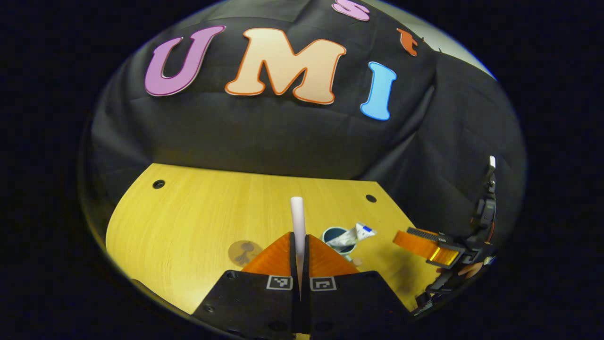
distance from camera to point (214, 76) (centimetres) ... 30
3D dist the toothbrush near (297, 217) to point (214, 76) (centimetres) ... 47
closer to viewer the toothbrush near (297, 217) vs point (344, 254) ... toothbrush near (297, 217)
